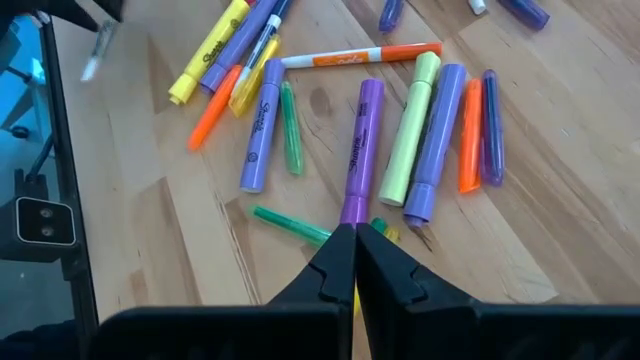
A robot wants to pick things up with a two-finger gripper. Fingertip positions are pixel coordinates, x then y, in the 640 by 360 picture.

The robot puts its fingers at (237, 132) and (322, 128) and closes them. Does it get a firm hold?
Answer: Yes

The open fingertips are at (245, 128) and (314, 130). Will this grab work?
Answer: Yes

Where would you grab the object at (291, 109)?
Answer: [[245, 116], [314, 116]]

